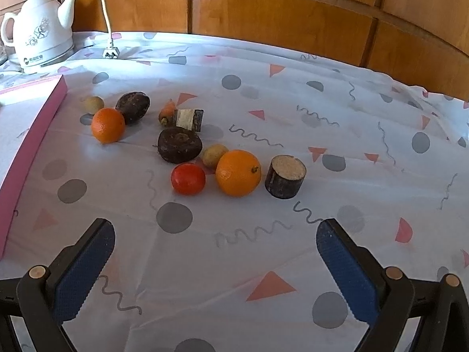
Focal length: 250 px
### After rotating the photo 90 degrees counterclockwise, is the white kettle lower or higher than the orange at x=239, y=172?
lower

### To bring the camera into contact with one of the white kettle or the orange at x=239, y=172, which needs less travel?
the orange

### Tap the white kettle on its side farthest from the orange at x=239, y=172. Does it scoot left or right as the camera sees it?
right

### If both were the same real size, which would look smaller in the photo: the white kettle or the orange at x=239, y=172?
the white kettle

